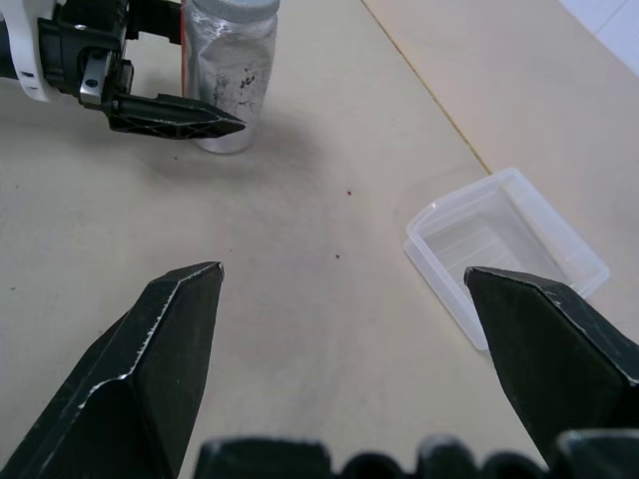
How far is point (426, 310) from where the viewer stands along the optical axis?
25.0 centimetres

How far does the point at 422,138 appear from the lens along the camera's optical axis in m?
0.34

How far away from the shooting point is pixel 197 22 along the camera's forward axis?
0.650 ft

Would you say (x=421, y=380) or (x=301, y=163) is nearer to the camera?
(x=421, y=380)

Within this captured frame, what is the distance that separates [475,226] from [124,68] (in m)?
0.26

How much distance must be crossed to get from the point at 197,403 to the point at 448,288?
202 mm

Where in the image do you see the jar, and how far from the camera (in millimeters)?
[230, 70], 221 millimeters

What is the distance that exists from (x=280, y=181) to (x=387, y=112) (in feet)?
0.44

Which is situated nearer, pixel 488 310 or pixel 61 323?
pixel 488 310

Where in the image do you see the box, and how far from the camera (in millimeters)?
(505,255), 291 millimeters

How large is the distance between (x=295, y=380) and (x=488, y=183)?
0.621 feet

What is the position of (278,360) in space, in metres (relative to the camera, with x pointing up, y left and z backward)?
(-0.064, 0.019, -0.208)

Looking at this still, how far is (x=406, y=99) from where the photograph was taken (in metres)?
0.36

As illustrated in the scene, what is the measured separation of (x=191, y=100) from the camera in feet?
0.73

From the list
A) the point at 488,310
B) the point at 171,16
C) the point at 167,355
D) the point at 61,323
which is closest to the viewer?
the point at 167,355

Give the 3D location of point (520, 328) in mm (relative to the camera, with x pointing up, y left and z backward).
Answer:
(-18, -43, -81)

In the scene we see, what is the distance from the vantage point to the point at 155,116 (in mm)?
216

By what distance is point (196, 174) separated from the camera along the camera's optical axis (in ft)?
0.84

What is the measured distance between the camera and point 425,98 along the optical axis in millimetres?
370
